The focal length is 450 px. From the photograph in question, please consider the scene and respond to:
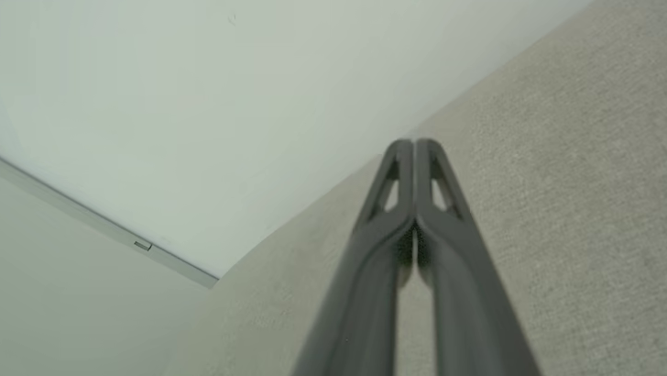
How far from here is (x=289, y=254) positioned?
60.7cm

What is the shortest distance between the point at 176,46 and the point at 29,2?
0.261 meters

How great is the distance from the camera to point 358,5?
0.619 m

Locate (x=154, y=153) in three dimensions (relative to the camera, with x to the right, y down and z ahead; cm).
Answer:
(-34.8, -7.2, 94.1)

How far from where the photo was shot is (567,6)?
0.536 meters

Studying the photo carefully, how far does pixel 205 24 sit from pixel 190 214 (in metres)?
0.468

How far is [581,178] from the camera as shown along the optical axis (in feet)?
0.827

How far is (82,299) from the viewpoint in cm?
113.4

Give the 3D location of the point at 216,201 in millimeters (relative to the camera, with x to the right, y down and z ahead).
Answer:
(-239, 23, 992)

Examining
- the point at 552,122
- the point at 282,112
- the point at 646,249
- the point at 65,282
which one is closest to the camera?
the point at 646,249

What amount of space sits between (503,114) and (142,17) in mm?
617

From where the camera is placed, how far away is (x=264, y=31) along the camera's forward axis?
0.688 metres

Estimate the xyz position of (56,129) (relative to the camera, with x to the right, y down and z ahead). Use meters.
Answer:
(-0.549, -0.121, 0.972)

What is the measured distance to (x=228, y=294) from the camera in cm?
72.2

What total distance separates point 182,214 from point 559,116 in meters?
0.900

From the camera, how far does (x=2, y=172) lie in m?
1.127

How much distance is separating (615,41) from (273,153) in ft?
2.123

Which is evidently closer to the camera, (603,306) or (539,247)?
(603,306)

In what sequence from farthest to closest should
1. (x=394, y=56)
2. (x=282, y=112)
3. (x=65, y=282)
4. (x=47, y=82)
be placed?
(x=65, y=282)
(x=47, y=82)
(x=282, y=112)
(x=394, y=56)

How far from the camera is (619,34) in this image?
301 millimetres

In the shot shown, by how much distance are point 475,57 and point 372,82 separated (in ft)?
0.555

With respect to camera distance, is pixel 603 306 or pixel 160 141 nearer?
pixel 603 306

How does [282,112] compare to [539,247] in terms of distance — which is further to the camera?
[282,112]
